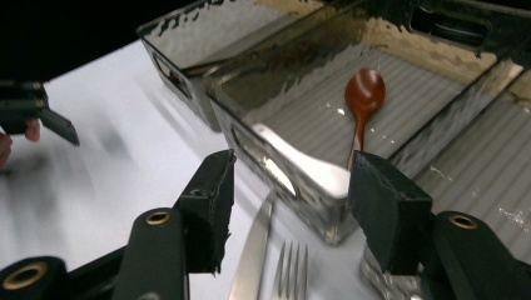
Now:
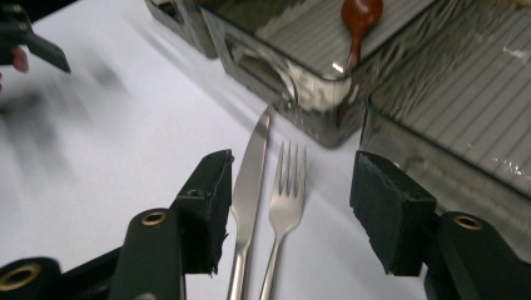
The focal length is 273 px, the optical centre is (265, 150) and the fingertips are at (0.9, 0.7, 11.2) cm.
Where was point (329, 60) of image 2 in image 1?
[333, 143]
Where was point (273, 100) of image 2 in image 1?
[276, 187]
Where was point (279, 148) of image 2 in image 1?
[281, 243]
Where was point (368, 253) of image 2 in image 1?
out of view
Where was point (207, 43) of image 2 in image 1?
[212, 119]
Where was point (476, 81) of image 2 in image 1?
[475, 183]
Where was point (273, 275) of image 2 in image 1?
out of view
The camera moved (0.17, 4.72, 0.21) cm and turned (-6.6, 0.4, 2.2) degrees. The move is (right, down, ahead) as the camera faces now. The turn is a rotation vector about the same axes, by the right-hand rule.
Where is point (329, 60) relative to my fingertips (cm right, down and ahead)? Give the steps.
Match in image 1: (333, 143)
Lens distortion: small
Without the rotation = (333, 143) rotated by (6.6, -0.4, -2.2) degrees = (331, 109)
Shift in y = 109 - 60 = 49 px
Pixels from centre = 109 - 150 = -41 px
Depth = (focal length * move down - pixels from centre * move ahead) / shift = (273 * 4.72 - (-41) * 0.21) / 49 = (1288.56 - (-8.61)) / 49 = 1297.17 / 49 = 26.5 cm
Right of the camera = (x - centre x) * depth / focal length = (329 - 265) * 26.5 / 273 = 6.2 cm
Down from the camera = (y - centre y) * depth / focal length = (60 - 150) * 26.5 / 273 = -8.7 cm
Offset = (right, down, depth) - fingertips = (6.2, -8.7, 26.5) - (0.9, 0.7, 11.2) = (5.3, -9.4, 15.3) cm
Between the fingers? no
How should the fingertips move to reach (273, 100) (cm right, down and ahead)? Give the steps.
Match in image 1: (276, 187)
Lens distortion: small
Without the rotation = (276, 187) rotated by (6.6, -0.4, -2.2) degrees = (275, 155)
Shift in y = 155 - 100 = 55 px
Pixels from centre = 155 - 150 = 5 px
Depth = (focal length * move down - pixels from centre * move ahead) / shift = (273 * 4.72 - 5 * 0.21) / 55 = (1288.56 - 1.05) / 55 = 1287.51 / 55 = 23.4 cm
Right of the camera = (x - centre x) * depth / focal length = (273 - 265) * 23.4 / 273 = 0.7 cm
Down from the camera = (y - centre y) * depth / focal length = (100 - 150) * 23.4 / 273 = -4.3 cm
Offset = (right, down, depth) - fingertips = (0.7, -4.3, 23.4) - (0.9, 0.7, 11.2) = (-0.2, -5.0, 12.2) cm
Between the fingers? no
